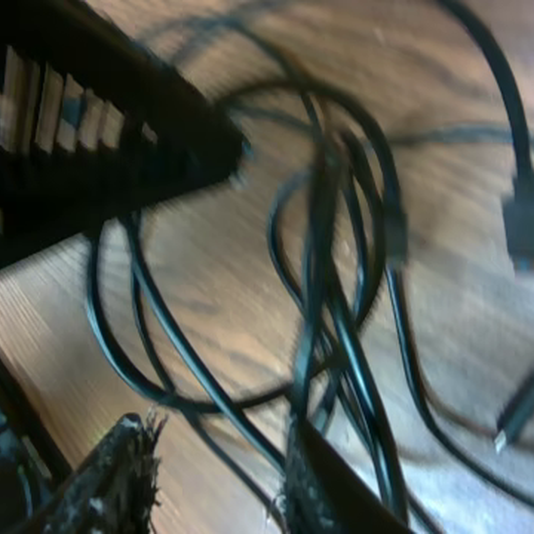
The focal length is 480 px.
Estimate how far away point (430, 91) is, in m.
0.20
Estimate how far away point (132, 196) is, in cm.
11.3
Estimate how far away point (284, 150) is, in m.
0.25
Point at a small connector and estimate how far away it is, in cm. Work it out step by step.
Location: (528, 206)
Endpoints: (529, 192), (529, 272)
Apparent size = 272 - 192 = 80 px
Actual size ~ 3.0 cm
Distance = focal length * actual size / apparent size = 480 * 3.0 / 80 = 18.0 cm
